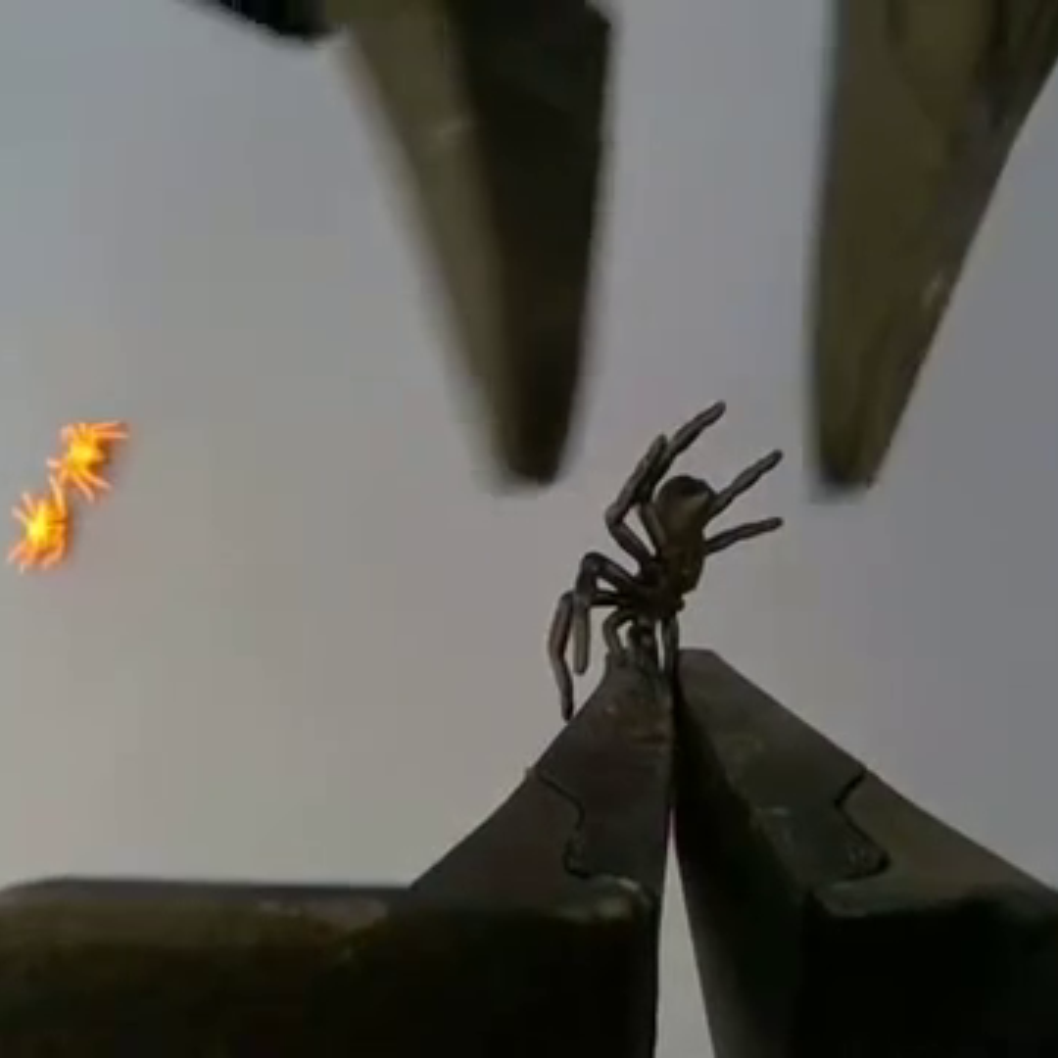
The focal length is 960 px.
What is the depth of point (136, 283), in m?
0.354
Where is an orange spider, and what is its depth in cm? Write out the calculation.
Pixel: (39, 548)
Edge pixels: (36, 567), (44, 497)
Size in pixels = √((44 - 36)² + (567 - 497)²) = 70 px
Real size ≈ 2.6 cm
Distance from the camera = focal length · real size / size in pixels = 960 · 2.6 / 70 = 35.7 cm
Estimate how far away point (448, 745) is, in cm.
25.3
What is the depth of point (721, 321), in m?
0.250
